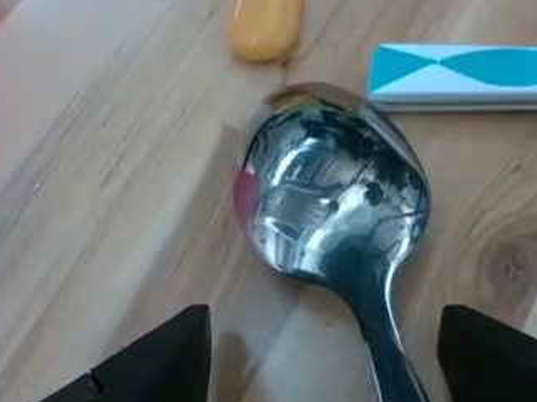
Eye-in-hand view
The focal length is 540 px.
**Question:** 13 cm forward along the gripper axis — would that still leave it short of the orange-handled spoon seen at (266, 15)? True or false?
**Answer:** False.

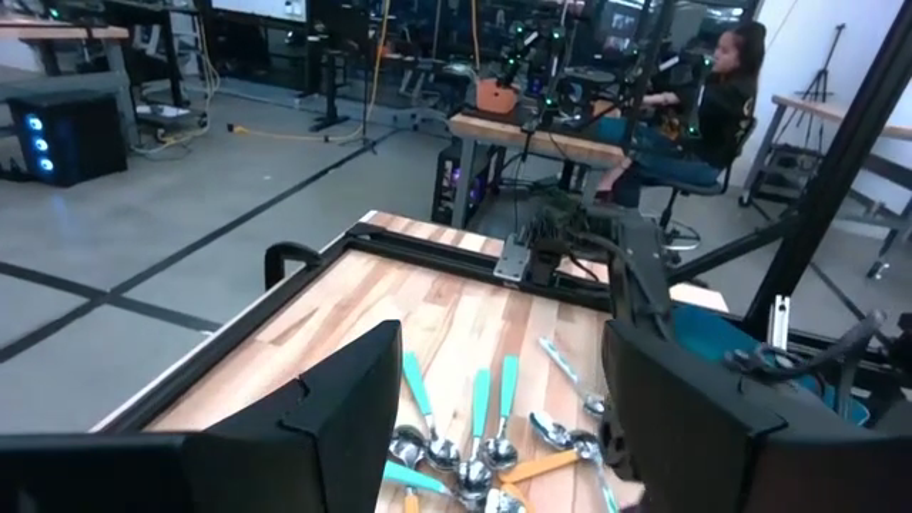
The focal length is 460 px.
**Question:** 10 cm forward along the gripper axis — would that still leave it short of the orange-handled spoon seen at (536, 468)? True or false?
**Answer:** True.

